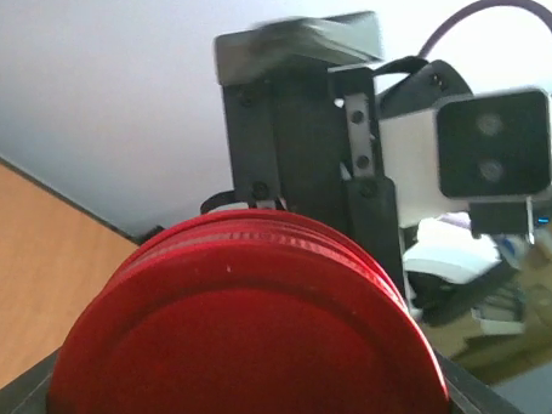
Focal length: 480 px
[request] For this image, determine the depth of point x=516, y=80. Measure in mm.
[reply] approximately 749 millimeters
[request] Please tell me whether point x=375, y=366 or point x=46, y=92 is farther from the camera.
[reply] point x=46, y=92
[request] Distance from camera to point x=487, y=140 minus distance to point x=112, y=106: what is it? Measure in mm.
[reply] approximately -483 millimeters
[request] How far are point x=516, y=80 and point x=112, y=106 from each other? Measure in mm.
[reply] approximately 613 millimeters
